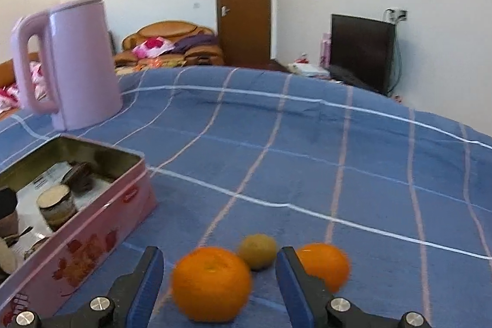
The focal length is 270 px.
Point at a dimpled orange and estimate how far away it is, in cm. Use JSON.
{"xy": [211, 281], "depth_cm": 13.1}
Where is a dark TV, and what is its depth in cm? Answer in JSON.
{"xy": [362, 44], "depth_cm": 132.0}
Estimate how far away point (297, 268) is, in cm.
9.6
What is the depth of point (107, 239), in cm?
18.0
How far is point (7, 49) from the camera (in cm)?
213.9
